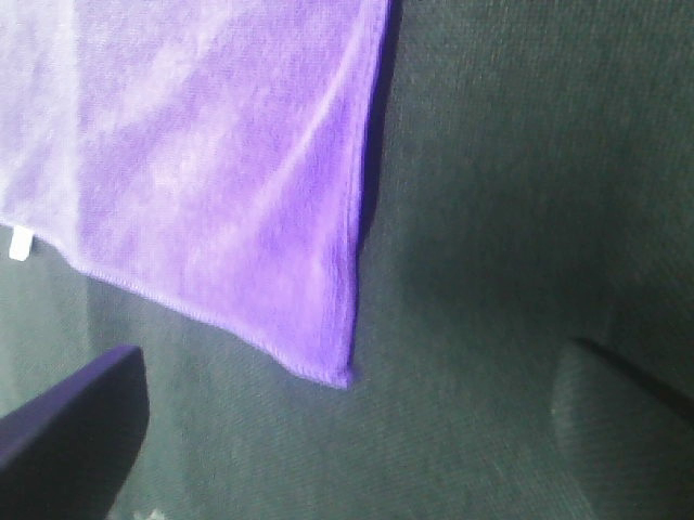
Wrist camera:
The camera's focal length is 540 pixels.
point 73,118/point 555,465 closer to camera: Point 555,465
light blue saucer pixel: No light blue saucer in this image
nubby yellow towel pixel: Not found
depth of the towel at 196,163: 22.5 cm
